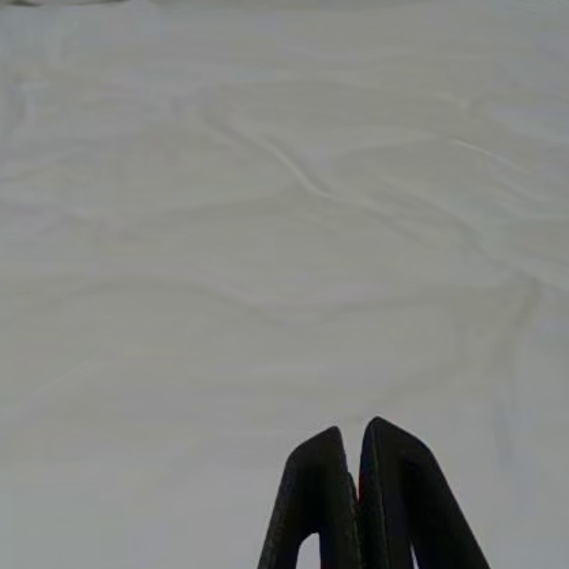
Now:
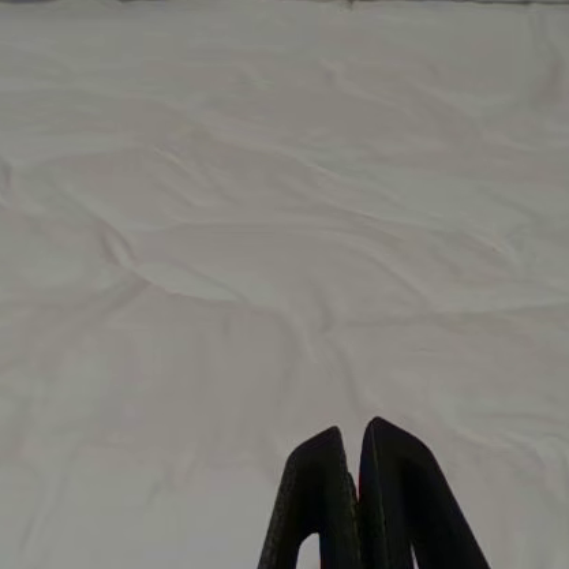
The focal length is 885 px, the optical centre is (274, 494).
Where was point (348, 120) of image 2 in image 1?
out of view
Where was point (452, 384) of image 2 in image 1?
out of view
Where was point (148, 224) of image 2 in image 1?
[497, 219]
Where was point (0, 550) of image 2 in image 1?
[547, 562]
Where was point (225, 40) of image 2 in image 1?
[461, 32]
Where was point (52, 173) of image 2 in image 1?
[364, 167]
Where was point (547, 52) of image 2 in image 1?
out of view
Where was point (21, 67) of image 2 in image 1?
[265, 58]
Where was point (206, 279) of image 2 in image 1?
out of view
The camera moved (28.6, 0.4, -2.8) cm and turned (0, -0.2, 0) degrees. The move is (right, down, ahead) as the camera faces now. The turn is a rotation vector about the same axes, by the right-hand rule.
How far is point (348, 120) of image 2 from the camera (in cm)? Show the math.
In image 1: out of view, so can't triangulate
Estimated depth ≈ 88.8 cm
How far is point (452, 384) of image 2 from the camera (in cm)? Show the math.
In image 1: out of view, so can't triangulate
Estimated depth ≈ 55.9 cm
